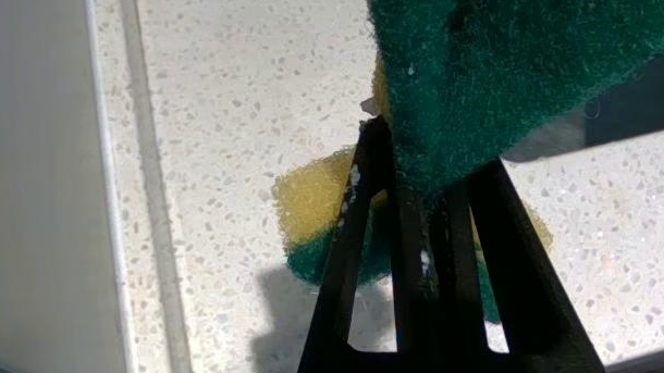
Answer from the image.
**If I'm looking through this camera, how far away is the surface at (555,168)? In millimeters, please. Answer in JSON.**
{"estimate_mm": 333}

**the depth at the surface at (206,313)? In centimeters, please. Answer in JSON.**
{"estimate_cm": 31}

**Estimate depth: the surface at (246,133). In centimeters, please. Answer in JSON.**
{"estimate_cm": 35}

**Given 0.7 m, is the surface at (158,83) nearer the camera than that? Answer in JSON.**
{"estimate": true}

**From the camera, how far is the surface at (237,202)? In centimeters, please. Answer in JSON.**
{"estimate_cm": 33}

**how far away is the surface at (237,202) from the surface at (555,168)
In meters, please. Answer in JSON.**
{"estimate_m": 0.15}

